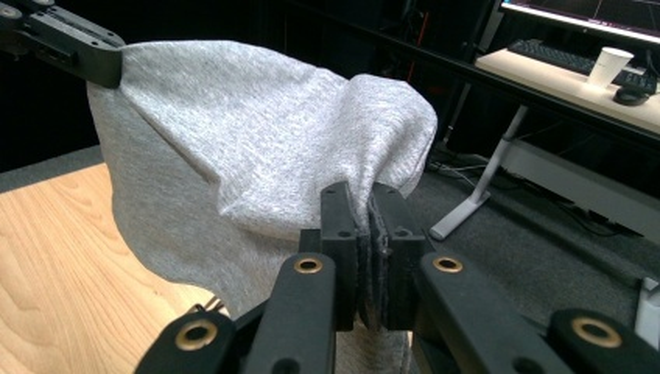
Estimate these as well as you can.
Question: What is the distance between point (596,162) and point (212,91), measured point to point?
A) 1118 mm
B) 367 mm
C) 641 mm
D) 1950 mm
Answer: D

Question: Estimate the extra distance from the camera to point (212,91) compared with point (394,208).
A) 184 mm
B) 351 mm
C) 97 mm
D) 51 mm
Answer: C

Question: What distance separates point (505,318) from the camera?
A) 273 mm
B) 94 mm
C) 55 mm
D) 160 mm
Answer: C

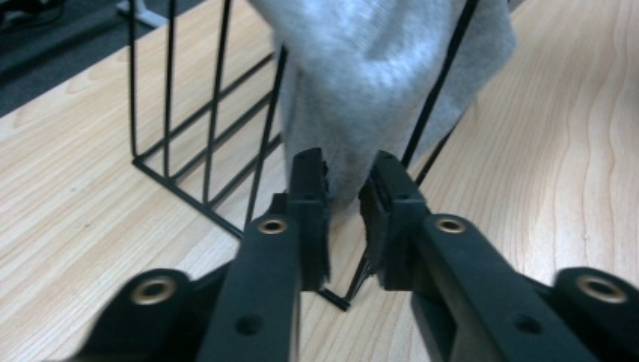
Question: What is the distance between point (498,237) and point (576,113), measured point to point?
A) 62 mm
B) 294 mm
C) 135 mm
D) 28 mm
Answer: C

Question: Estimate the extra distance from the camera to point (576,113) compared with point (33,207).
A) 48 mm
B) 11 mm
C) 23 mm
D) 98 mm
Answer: A

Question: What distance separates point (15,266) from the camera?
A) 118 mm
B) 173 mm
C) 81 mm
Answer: B

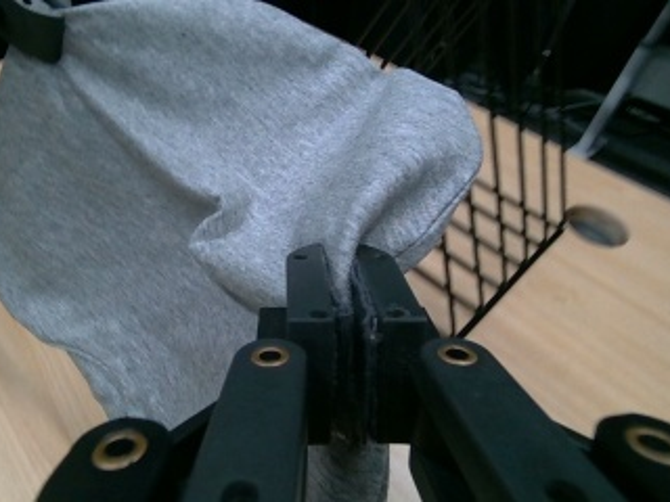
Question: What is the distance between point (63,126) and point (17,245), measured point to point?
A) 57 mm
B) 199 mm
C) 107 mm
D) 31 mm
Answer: A

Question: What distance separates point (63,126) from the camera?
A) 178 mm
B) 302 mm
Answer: A

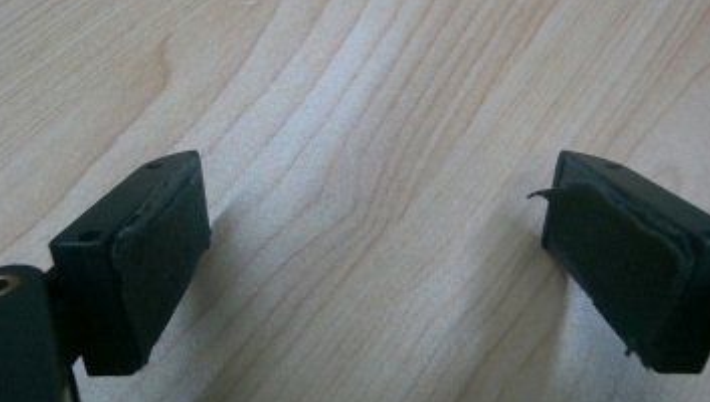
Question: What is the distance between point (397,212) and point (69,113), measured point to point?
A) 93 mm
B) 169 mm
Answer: A

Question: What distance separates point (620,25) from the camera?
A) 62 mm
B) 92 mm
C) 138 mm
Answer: C

